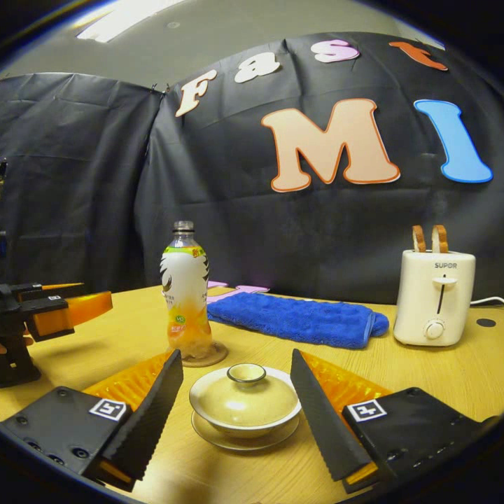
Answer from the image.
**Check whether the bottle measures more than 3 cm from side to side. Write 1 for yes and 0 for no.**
1

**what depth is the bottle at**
about 27.2 cm

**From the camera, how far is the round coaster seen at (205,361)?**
about 29.7 cm

